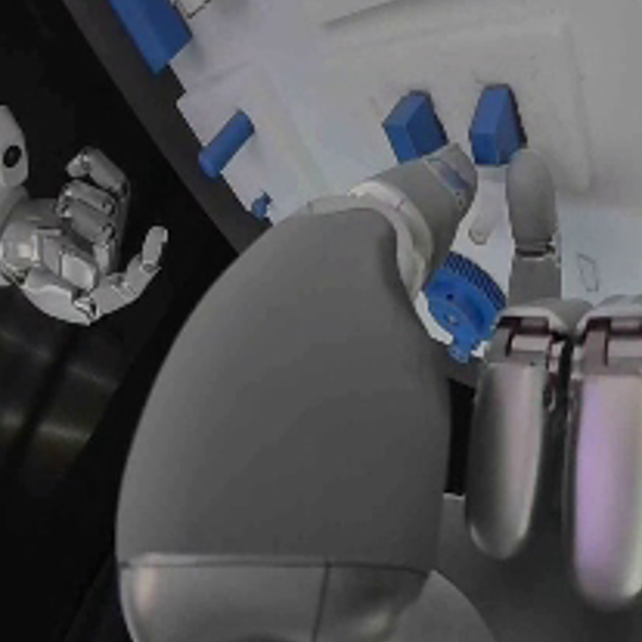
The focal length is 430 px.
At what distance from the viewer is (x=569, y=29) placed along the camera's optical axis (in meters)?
0.090

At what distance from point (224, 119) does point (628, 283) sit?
0.263 m

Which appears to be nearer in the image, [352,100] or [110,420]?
[352,100]

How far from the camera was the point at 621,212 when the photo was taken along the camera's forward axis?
12.0 cm

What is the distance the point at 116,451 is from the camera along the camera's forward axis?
1.288 metres

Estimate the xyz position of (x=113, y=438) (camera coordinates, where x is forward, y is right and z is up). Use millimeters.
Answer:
(1280, -665, -298)

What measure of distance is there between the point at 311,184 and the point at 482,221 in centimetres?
13.1

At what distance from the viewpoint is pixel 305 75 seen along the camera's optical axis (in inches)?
8.08

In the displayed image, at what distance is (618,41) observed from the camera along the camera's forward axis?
82 millimetres

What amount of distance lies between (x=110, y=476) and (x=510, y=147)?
1.449m

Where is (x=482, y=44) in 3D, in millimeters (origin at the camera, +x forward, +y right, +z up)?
(110, 46, 68)

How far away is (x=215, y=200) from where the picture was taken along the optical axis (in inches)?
20.92

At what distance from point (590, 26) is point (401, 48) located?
69mm

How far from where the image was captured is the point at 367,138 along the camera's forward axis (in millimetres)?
190

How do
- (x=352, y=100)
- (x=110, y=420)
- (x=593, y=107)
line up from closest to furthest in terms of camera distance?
(x=593, y=107) < (x=352, y=100) < (x=110, y=420)

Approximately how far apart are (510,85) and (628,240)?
0.224ft

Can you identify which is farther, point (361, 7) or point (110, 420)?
point (110, 420)

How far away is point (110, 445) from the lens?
1.278 m

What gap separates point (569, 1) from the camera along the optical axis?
0.086 meters

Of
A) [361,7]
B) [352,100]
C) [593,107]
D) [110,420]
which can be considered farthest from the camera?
[110,420]

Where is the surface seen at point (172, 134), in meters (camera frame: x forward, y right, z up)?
(0.486, -0.187, 0.171)

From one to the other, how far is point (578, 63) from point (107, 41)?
0.523 meters
